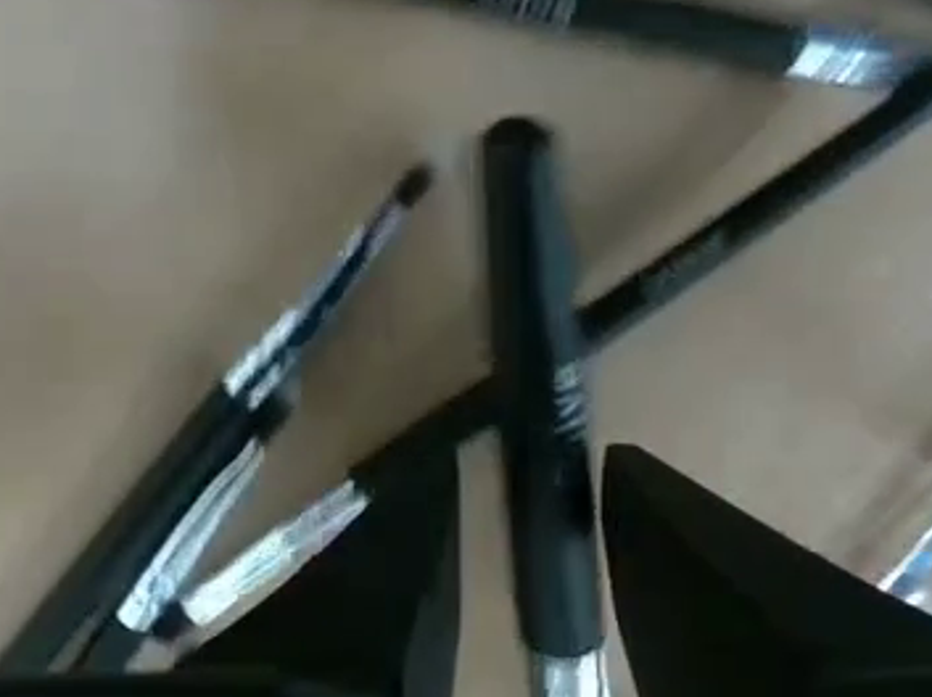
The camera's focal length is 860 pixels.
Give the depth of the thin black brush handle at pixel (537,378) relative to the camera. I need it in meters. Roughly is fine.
That's 0.10 m.

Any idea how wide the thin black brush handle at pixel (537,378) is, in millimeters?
That'd be about 11 mm.

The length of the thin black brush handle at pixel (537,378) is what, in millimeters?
close to 66 mm

